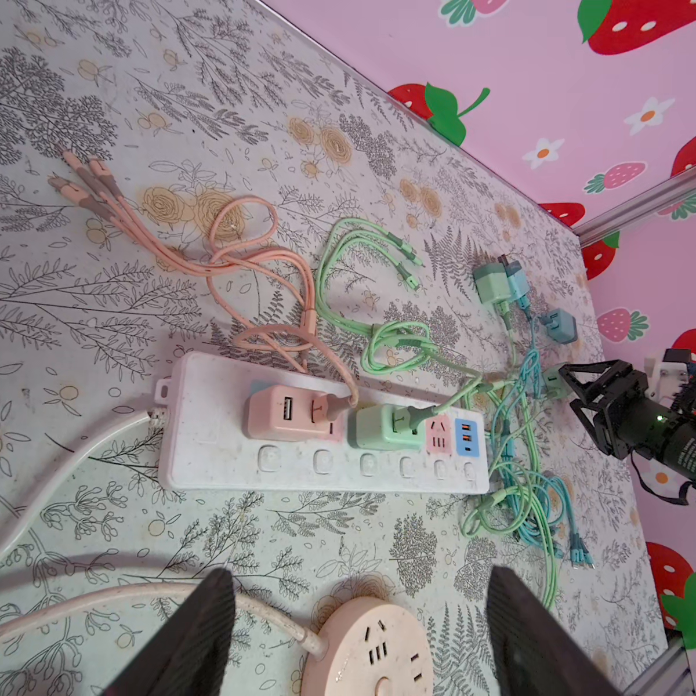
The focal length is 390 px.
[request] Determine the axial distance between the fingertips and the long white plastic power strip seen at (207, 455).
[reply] 12.8 cm forward.
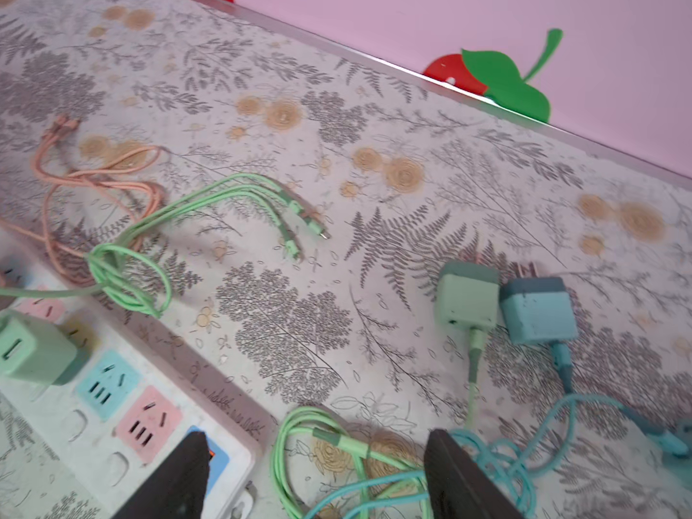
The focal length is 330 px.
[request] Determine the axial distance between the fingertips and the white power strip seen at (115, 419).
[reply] 9.4 cm forward.
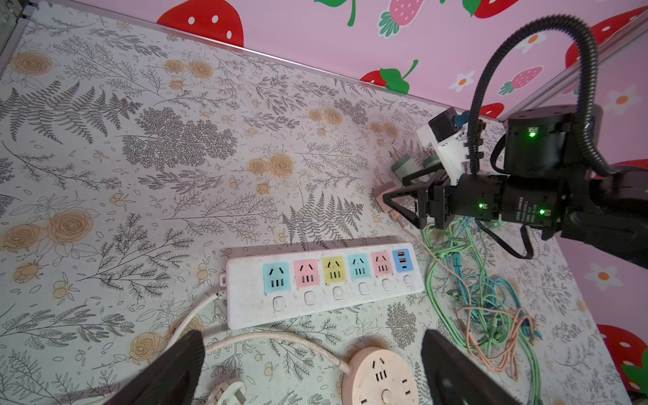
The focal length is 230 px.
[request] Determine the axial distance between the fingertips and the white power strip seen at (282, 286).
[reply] 16.4 cm forward.
